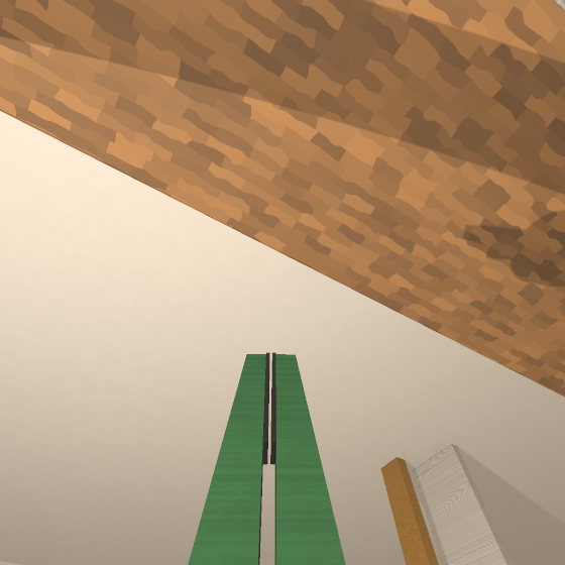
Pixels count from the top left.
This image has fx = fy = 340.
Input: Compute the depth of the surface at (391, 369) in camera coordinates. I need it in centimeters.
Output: Somewhere near 170.1 centimeters.
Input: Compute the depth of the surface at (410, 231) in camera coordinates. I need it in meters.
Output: Roughly 0.292 meters.
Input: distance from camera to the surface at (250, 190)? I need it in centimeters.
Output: The camera is 26.9 centimeters from the surface at (250, 190).
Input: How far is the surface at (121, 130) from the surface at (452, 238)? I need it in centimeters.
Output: It comes to 27.7 centimeters.
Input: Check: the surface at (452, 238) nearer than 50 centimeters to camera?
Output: Yes.
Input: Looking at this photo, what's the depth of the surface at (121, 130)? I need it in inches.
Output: It's roughly 9.6 inches from the lens.
